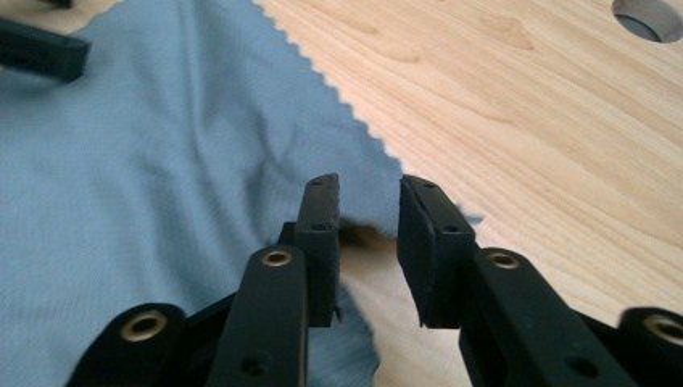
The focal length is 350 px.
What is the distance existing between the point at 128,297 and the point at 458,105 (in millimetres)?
187

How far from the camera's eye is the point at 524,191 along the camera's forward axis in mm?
177

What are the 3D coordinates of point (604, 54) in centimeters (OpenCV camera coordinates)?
(17.1, -9.1, 22.4)

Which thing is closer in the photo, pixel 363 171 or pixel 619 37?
pixel 363 171

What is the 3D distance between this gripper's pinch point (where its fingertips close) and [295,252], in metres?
0.043

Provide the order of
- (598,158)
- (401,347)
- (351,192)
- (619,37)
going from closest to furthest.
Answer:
(401,347)
(351,192)
(598,158)
(619,37)

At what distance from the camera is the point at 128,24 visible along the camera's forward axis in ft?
0.677

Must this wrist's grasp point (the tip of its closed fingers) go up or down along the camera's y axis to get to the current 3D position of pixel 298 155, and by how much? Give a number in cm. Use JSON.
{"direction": "up", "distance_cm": 2.8}

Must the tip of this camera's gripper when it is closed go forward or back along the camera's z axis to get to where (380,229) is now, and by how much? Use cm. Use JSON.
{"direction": "forward", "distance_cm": 4.8}

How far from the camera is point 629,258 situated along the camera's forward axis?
6.53 inches

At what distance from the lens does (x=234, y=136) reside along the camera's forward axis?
0.588 ft

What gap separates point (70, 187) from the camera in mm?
163

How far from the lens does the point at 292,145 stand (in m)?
0.178

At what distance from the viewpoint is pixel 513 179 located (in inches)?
7.07

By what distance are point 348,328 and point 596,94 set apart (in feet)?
0.663

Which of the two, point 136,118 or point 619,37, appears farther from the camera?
point 619,37

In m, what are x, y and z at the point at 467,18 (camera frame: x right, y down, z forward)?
(0.084, -0.116, 0.228)

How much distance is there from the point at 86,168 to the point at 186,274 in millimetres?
77

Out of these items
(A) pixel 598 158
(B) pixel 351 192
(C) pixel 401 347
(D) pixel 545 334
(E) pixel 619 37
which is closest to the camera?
(D) pixel 545 334

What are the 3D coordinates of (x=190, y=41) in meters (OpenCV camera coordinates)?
(-0.087, -0.089, 0.202)

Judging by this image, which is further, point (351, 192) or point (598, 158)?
point (598, 158)

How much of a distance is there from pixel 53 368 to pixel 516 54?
282mm

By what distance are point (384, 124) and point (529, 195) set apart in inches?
3.24

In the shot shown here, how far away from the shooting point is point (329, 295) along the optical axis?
7.6cm

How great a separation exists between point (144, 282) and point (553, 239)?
0.185m

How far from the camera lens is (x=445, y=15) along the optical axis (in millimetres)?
228

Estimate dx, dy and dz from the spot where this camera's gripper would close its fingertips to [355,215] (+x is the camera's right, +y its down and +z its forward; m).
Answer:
(-0.002, 0.001, 0.050)
